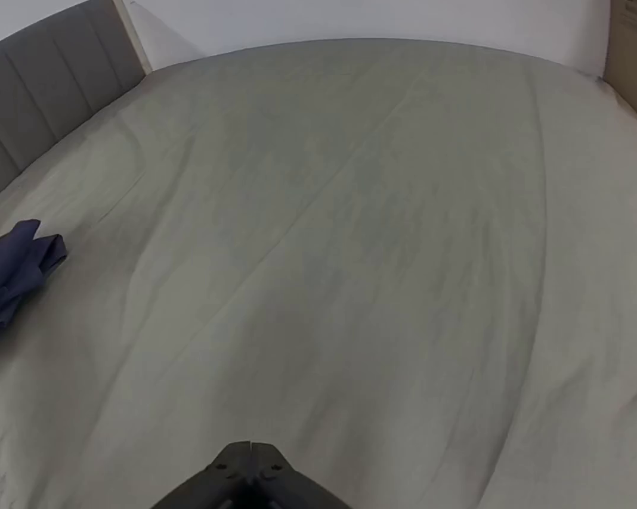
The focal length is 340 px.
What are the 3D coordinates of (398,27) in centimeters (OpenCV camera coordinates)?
(26.0, -65.4, 84.7)

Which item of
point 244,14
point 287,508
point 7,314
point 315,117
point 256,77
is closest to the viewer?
point 287,508

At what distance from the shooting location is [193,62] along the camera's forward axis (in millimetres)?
971

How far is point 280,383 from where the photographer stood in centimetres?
20.8

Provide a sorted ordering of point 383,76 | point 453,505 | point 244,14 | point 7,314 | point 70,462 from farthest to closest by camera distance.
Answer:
1. point 244,14
2. point 383,76
3. point 7,314
4. point 70,462
5. point 453,505

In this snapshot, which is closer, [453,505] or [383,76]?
[453,505]

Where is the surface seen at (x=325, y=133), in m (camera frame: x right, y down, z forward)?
(0.014, -0.160, 0.437)

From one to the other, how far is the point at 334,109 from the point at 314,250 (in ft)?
0.974

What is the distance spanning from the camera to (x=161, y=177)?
16.35 inches

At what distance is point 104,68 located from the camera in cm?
85.1

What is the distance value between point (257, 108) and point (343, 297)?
410 millimetres

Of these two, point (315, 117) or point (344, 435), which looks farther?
point (315, 117)

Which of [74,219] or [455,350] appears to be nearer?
[455,350]

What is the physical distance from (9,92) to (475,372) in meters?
1.062

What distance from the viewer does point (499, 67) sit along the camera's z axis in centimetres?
64.1

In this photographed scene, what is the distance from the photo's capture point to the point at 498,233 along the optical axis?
0.286 m

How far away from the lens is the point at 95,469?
6.52 inches

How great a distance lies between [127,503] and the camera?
15.1 cm

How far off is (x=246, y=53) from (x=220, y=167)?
0.703 metres

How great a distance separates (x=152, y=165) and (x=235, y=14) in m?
0.784

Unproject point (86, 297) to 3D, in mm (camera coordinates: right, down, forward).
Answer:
(-229, 37, 281)

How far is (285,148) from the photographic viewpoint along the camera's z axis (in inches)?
16.50

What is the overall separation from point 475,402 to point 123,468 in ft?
0.771
